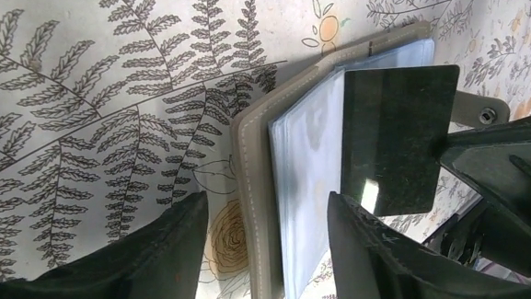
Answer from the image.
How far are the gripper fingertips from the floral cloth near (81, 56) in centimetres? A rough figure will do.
8

